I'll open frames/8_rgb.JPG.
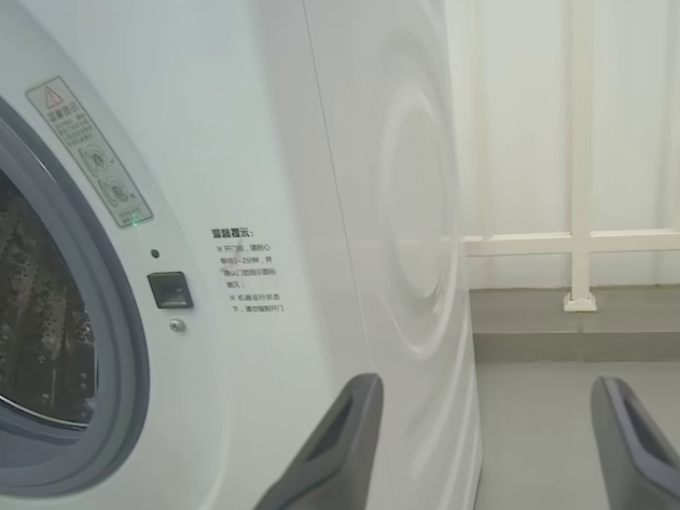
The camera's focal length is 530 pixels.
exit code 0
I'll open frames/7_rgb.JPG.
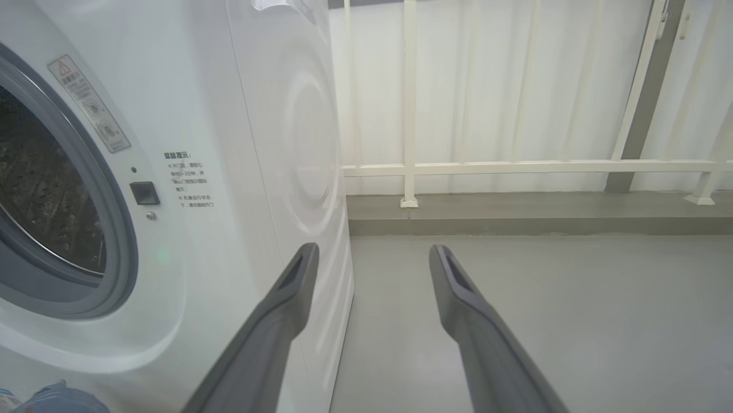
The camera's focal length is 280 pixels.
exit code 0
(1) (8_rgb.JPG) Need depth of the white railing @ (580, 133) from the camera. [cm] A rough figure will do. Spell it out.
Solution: one hundred six centimetres
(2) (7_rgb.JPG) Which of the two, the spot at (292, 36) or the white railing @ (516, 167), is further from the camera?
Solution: the white railing @ (516, 167)
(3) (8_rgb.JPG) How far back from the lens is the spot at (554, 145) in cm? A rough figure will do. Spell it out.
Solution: one hundred twelve centimetres
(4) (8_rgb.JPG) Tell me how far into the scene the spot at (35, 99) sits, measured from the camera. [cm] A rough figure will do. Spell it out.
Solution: thirty-four centimetres
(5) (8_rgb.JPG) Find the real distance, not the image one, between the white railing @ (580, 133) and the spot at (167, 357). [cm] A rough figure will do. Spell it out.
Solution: ninety-seven centimetres
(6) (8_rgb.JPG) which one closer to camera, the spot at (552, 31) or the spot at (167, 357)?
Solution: the spot at (167, 357)
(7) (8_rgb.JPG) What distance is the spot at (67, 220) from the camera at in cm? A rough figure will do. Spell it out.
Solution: thirty-five centimetres
